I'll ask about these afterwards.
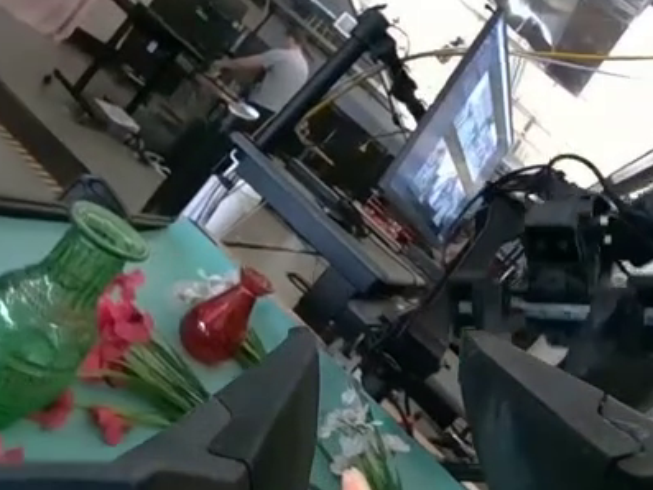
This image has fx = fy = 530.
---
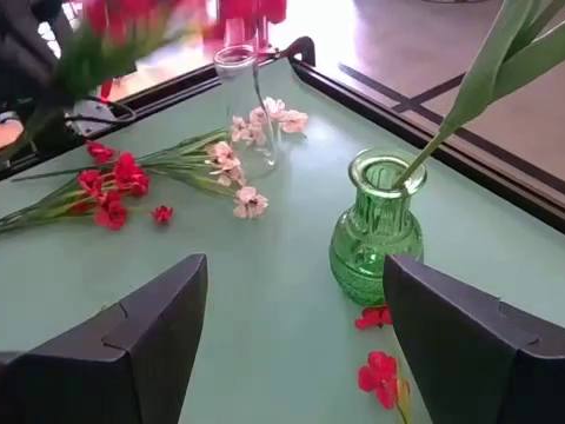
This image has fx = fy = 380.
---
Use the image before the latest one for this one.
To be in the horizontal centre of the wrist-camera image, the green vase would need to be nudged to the right.
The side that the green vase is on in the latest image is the right.
